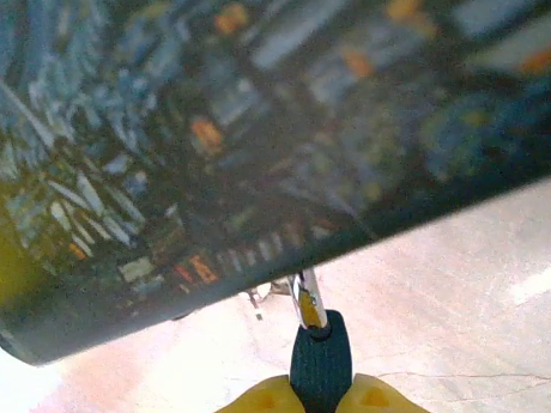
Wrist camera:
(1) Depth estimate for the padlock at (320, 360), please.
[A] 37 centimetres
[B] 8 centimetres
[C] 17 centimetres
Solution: B
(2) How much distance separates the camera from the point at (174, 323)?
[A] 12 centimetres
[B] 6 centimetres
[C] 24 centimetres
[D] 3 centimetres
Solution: C
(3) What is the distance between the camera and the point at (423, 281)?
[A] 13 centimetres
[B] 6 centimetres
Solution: A
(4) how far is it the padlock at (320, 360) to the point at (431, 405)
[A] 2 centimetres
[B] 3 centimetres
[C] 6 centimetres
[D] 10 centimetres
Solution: D
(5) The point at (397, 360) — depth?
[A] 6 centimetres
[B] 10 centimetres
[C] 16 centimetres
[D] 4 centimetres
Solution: C
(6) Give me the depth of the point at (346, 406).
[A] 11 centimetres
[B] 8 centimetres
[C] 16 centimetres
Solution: B
